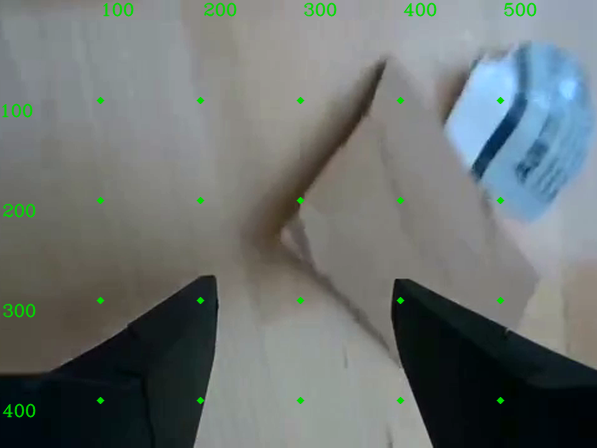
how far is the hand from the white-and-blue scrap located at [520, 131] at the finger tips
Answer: around 152 mm
